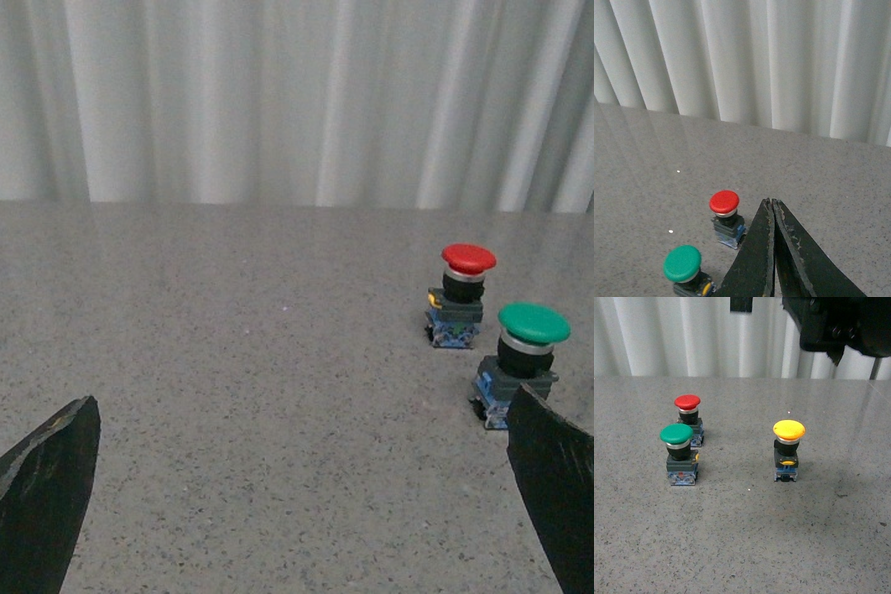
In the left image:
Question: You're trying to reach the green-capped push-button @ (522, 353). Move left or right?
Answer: Right.

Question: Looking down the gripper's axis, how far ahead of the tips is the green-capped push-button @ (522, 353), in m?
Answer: Approx. 0.154 m.

